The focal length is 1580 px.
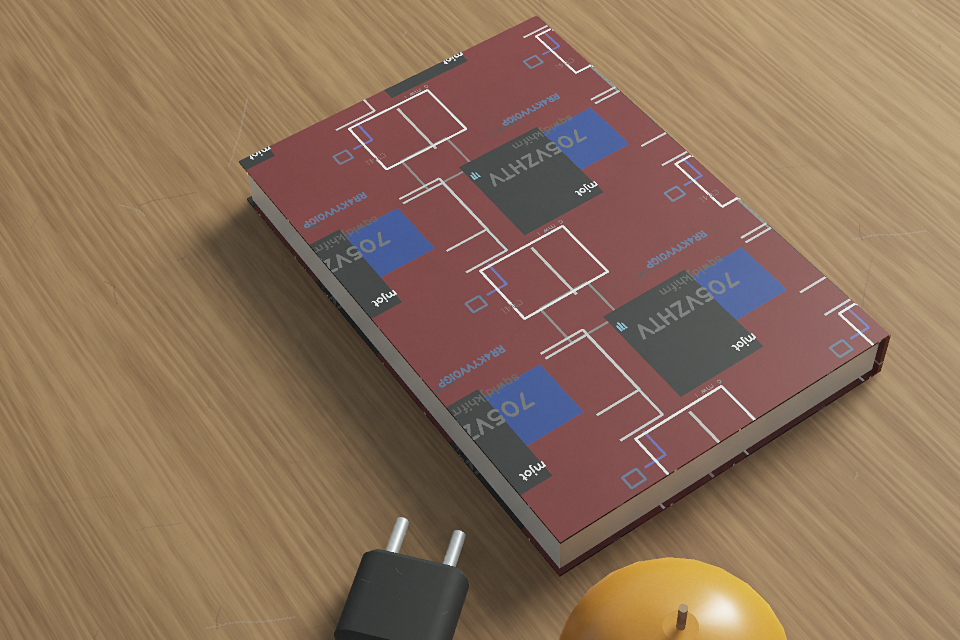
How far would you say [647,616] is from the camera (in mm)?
425

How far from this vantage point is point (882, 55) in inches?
25.56

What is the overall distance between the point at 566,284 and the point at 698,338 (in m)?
0.050

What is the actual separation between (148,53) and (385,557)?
0.908 feet

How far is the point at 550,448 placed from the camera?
0.508 meters

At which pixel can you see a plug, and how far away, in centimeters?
(404, 594), 48.3 centimeters

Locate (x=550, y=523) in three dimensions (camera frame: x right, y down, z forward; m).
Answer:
(0.022, 0.063, 0.490)

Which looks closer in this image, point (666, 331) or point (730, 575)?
point (730, 575)

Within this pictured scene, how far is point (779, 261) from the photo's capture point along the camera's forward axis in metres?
0.554

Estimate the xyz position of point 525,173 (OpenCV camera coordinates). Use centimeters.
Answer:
(1.7, -5.4, 58.4)

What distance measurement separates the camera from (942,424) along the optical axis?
0.535 m

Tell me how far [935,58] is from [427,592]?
0.323 meters

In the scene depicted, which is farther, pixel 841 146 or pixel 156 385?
pixel 841 146

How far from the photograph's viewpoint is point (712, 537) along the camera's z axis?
0.510m

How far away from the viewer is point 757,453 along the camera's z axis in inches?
20.85

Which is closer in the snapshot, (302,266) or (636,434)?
(636,434)

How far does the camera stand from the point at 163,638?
494 mm

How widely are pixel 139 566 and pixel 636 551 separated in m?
0.161
